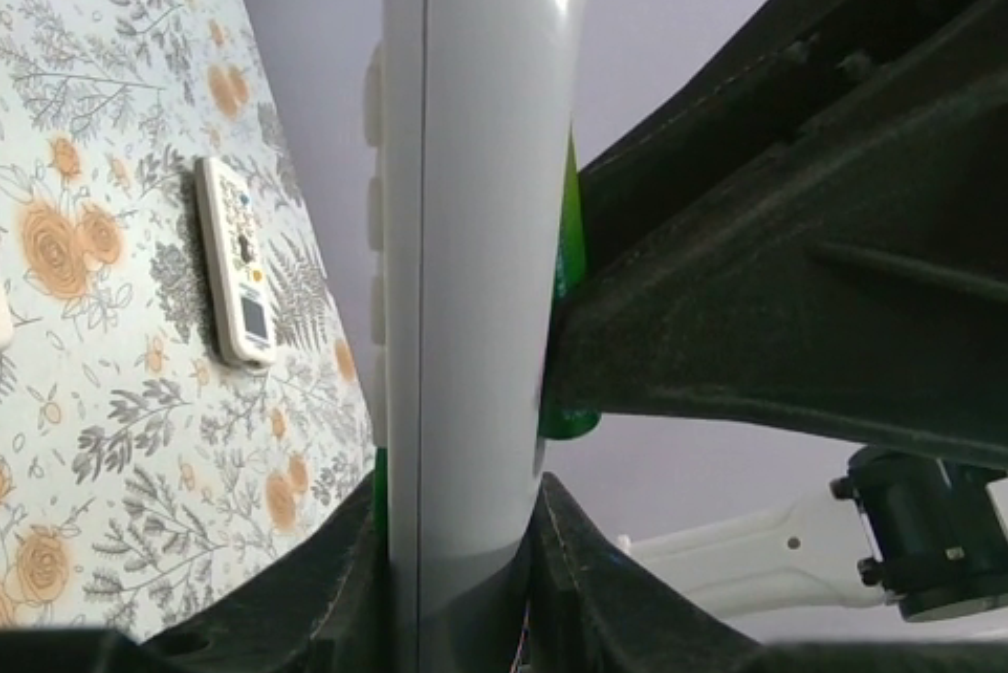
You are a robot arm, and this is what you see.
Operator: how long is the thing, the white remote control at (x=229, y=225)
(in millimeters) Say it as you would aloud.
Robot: One hundred thirty-four millimetres
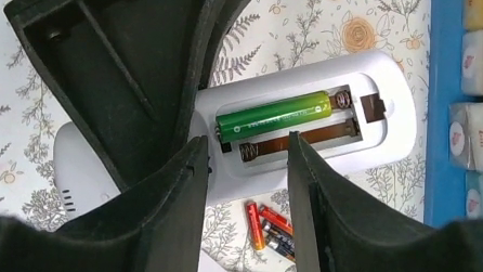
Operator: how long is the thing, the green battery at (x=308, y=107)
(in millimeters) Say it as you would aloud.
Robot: Forty-three millimetres
